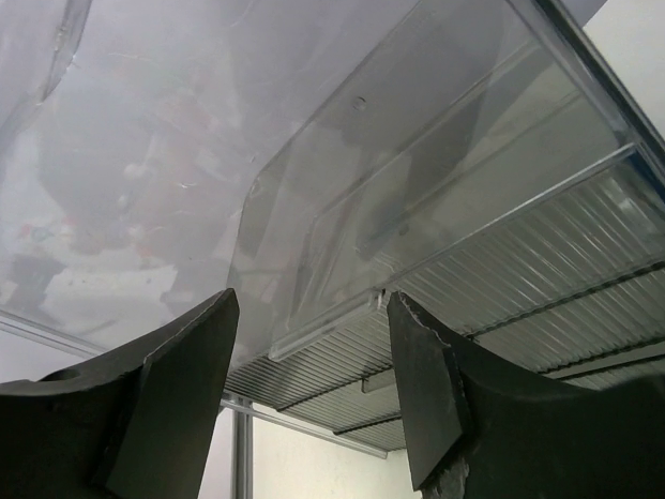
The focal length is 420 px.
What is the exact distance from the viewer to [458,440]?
0.071 meters

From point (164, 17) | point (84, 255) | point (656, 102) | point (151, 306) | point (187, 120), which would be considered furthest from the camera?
point (151, 306)

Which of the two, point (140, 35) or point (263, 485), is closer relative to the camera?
point (140, 35)

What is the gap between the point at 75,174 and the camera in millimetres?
410

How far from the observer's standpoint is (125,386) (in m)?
0.071

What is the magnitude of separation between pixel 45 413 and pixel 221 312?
0.078 m

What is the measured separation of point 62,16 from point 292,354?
34.6 cm

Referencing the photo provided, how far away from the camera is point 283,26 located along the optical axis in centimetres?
37.2

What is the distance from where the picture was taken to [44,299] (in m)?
0.476

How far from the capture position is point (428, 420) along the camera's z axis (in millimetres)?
92

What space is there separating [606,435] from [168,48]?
1.370 feet

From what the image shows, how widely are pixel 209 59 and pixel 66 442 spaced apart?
38.5 cm

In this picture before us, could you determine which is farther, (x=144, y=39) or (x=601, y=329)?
(x=144, y=39)

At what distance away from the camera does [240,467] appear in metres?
0.486

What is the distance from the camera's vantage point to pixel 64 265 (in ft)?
1.504

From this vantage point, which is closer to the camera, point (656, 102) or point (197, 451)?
point (197, 451)

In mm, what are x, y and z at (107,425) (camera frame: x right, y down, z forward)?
(-35, 27, 64)

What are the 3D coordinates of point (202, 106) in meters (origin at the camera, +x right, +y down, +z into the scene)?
(-0.123, -0.135, 0.397)

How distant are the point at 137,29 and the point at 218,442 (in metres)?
0.495

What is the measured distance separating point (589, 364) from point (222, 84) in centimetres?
36.2

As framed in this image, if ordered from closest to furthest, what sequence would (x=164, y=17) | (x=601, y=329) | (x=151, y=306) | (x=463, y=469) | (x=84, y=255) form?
1. (x=463, y=469)
2. (x=601, y=329)
3. (x=164, y=17)
4. (x=84, y=255)
5. (x=151, y=306)

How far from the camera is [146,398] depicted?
0.254 ft

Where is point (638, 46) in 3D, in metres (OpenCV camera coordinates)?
(0.226, -0.150, 0.311)
